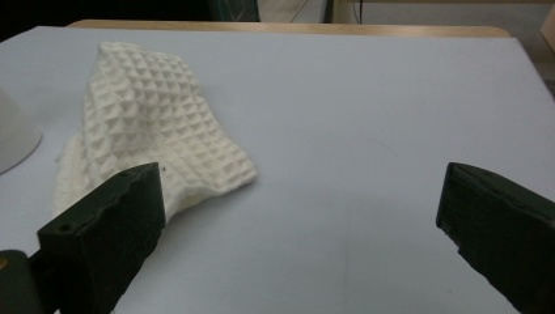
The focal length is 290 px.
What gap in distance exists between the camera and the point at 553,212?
0.061 meters

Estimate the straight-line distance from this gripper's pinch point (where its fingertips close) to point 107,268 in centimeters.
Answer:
7.0

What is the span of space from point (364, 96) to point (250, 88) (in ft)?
0.392

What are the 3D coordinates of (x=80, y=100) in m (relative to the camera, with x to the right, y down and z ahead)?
(-0.232, -0.067, 0.334)

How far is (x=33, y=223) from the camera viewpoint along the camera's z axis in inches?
8.32

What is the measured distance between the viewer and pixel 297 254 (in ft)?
0.566

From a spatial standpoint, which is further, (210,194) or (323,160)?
(323,160)

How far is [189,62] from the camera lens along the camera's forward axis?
1.223 feet

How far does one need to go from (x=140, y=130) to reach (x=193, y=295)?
0.116 metres

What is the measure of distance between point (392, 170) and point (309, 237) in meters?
0.081

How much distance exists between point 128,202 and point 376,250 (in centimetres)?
14.4

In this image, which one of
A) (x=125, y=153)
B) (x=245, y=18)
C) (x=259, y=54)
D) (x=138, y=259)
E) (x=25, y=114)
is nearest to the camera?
(x=138, y=259)

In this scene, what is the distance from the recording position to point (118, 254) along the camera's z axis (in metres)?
0.068

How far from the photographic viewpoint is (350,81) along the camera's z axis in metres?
0.297

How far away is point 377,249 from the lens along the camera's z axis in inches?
6.66

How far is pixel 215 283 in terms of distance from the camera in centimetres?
16.6

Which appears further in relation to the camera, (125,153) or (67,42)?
(67,42)

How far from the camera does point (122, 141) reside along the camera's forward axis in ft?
0.621

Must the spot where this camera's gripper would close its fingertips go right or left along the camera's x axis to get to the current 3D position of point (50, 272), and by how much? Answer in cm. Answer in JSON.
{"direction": "left", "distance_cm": 5.4}

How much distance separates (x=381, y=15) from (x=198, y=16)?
92.3cm

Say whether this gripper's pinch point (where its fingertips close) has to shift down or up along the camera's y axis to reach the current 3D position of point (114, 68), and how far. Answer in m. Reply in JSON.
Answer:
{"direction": "up", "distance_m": 0.069}

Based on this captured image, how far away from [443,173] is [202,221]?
0.174 metres

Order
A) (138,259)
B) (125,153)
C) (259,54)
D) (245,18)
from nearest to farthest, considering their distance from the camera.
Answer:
(138,259)
(125,153)
(259,54)
(245,18)

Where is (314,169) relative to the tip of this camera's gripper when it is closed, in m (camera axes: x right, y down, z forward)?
(0.020, 0.003, 0.106)

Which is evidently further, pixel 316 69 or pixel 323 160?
pixel 316 69

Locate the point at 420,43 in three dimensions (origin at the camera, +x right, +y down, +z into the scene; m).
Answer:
(0.171, -0.134, 0.337)

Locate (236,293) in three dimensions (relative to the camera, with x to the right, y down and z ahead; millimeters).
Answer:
(-23, 78, 160)
